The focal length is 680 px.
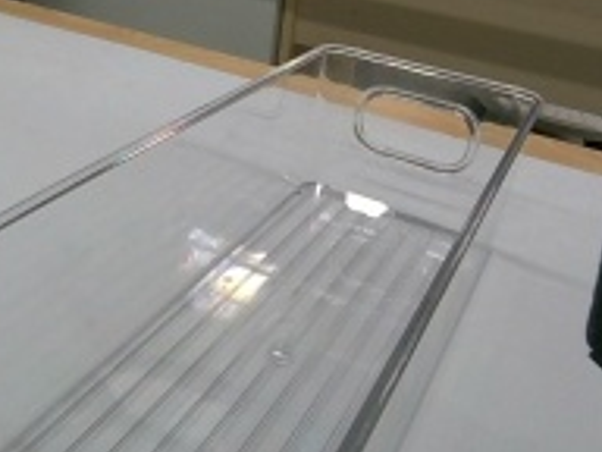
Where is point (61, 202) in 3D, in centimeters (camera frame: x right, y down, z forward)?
(-7.4, -0.7, 20.3)

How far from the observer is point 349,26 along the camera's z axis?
151.6 cm

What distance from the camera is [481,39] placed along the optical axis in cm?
141.5

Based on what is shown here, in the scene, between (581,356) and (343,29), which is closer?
(581,356)

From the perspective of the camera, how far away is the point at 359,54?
300 millimetres

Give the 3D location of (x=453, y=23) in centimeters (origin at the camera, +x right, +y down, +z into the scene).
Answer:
(31.0, -41.8, 142.1)

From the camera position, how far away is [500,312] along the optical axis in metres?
0.281

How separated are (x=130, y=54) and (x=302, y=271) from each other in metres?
0.281

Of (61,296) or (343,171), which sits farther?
(343,171)

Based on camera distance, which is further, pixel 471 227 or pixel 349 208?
pixel 349 208

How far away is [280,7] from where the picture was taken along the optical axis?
5.035ft

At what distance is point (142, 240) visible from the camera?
235 mm

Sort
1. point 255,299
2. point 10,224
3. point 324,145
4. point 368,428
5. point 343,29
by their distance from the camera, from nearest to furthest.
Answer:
point 368,428
point 10,224
point 255,299
point 324,145
point 343,29

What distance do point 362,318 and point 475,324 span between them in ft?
0.143

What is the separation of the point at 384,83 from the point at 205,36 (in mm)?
1432

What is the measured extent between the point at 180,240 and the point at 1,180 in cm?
11.6

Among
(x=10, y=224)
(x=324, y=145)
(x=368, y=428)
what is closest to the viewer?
(x=368, y=428)

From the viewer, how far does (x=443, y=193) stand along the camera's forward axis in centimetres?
33.5

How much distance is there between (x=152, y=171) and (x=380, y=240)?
124mm

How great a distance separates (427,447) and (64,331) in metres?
0.118

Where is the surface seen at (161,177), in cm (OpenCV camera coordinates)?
(-4.8, -1.7, 23.0)

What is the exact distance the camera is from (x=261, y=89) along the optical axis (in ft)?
0.948

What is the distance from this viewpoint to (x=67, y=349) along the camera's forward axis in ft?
0.711
